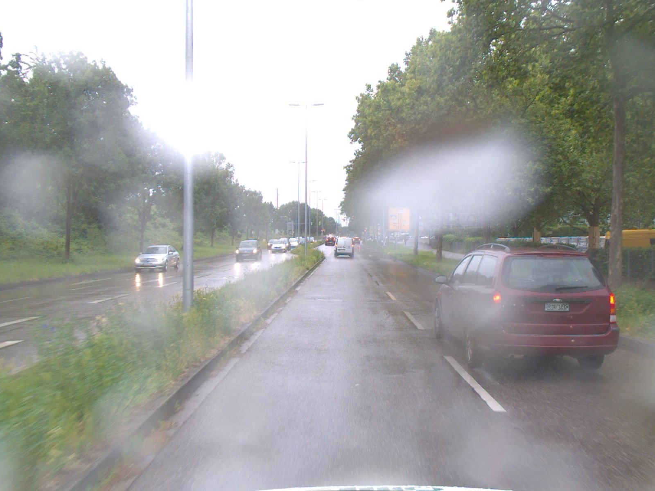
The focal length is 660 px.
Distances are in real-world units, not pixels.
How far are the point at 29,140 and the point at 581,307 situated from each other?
24493 mm

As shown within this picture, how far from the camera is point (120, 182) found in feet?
127

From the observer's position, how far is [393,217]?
78569mm

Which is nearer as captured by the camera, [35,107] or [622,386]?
[622,386]

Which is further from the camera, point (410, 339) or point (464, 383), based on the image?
point (410, 339)

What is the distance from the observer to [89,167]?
42344mm

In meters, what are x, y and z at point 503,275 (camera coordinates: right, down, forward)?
(1.92, 0.31, 7.12)

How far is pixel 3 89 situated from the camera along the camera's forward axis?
26.2m

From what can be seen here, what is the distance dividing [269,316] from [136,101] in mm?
32776

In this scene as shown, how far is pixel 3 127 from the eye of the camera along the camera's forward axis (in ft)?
89.4

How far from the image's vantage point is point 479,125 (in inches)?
1036

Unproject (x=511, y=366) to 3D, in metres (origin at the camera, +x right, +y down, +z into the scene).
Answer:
(2.00, 1.25, 7.12)

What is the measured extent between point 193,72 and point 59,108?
1351 inches

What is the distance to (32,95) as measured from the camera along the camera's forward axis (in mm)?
28512

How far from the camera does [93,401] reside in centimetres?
508

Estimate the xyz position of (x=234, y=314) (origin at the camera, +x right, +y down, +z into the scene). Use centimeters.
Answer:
(-137, 97, 986)

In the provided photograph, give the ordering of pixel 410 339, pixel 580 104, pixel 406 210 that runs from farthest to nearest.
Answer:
1. pixel 406 210
2. pixel 580 104
3. pixel 410 339

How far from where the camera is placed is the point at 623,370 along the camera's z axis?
726cm

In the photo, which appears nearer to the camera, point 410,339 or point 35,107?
point 410,339

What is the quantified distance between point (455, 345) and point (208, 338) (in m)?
3.22

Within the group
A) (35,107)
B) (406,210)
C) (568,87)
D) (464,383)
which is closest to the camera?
(464,383)

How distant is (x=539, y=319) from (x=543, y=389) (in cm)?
70

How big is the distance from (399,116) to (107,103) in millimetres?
19328
